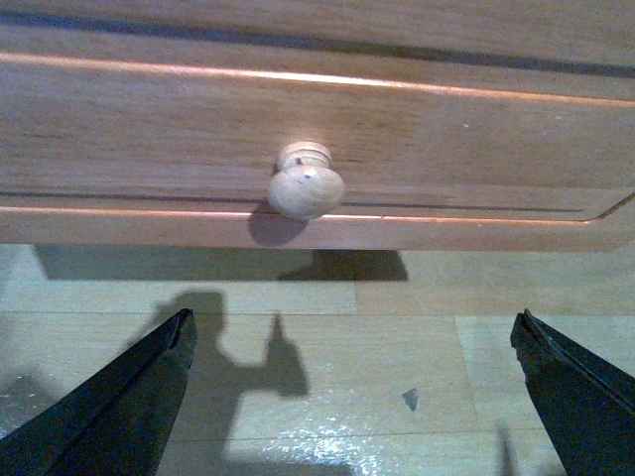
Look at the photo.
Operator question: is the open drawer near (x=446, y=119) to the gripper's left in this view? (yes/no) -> no
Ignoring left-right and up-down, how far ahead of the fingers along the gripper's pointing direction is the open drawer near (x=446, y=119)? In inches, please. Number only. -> 2.1
